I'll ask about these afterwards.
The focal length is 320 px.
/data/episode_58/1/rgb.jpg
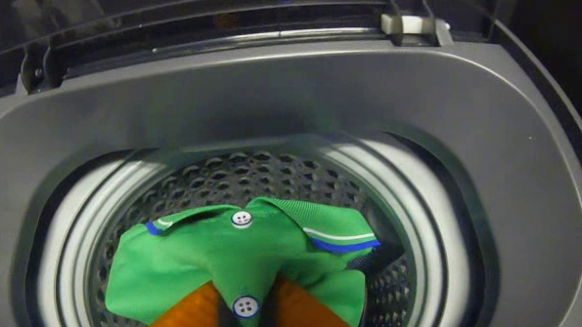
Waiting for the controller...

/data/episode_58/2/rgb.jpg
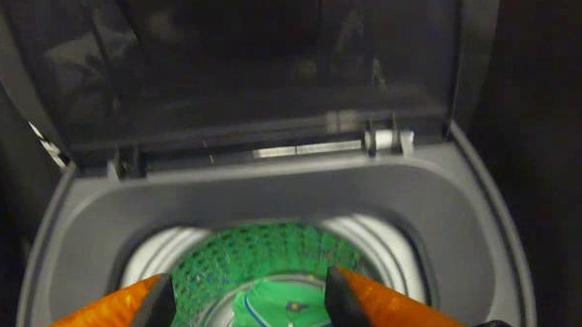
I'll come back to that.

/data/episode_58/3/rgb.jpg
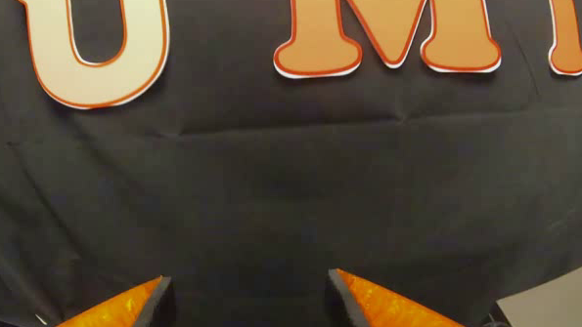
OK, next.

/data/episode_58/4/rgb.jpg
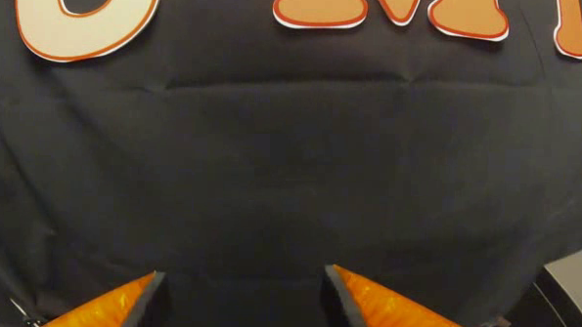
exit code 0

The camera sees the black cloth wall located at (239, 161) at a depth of 45 centimeters.
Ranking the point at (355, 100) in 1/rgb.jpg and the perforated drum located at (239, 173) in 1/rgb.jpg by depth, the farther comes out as the perforated drum located at (239, 173) in 1/rgb.jpg.
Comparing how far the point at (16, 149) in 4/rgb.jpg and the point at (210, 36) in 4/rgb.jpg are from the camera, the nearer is the point at (210, 36) in 4/rgb.jpg.
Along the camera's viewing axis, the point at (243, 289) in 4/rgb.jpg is 56 centimeters out.
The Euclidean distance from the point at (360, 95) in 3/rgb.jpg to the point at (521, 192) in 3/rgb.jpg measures 42 centimeters.
